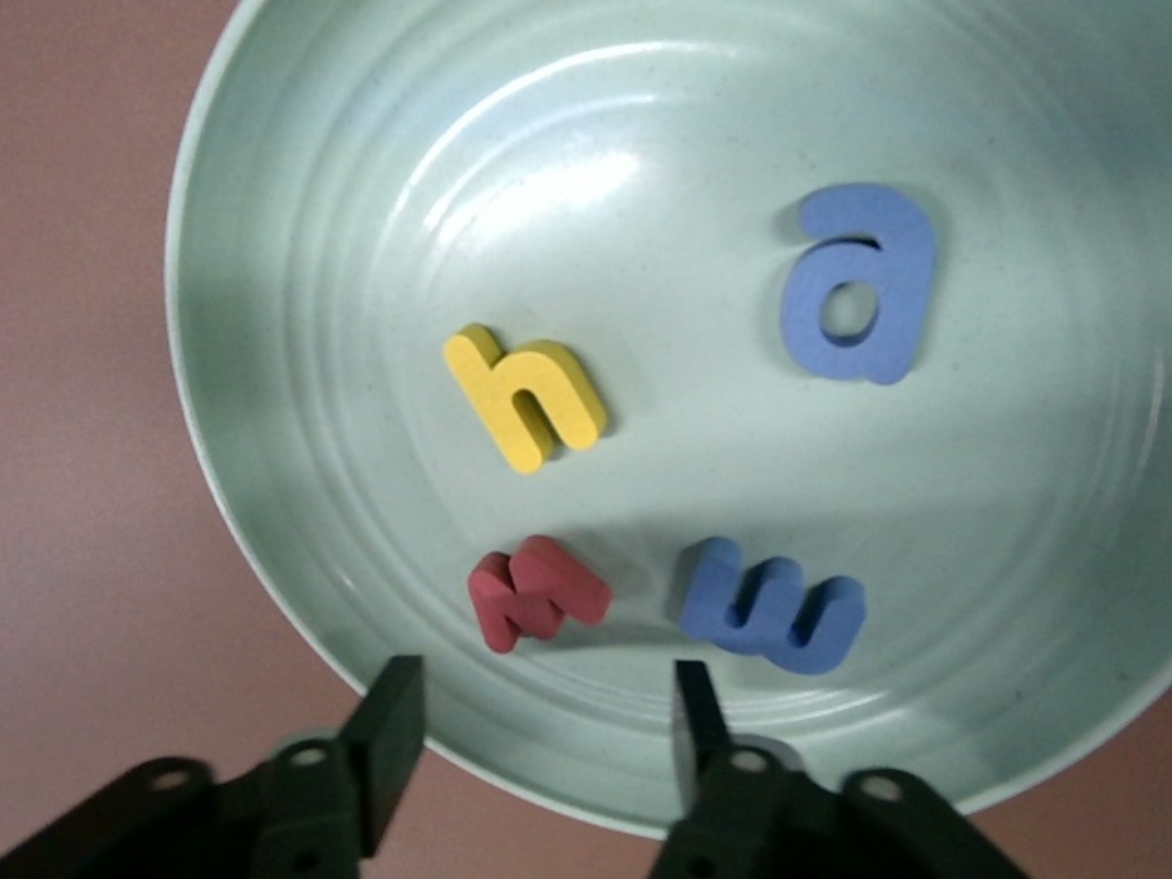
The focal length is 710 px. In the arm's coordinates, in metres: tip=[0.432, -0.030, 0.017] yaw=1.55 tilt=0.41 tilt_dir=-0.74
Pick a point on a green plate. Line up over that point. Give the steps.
Green plate: pixel (552, 165)
Going straight down, the gripper lands at: (573, 659)
Gap right in the image ≈ -0.001 m
Gap up in the image ≈ 0.118 m
Image right, in the arm's axes = (cos(yaw), sin(yaw)) = (cos(1.55), sin(1.55)) = (0.021, 1.000)
Image up, in the arm's axes = (-sin(yaw), cos(yaw)) = (-1.000, 0.021)
Move = gap right × image right + gap up × image up = -0.001 × (0.021, 1.000) + 0.118 × (-1.000, 0.021) = (-0.118, 0.001) m
New position = tip + move = (0.432, -0.030) + (-0.118, 0.001) = (0.314, -0.029) m
Length of the move = √((-0.118)² + 0.001²) = 0.118 m
Already lined up (within 0.02 m)? 0.118 ≥ 0.02, so no
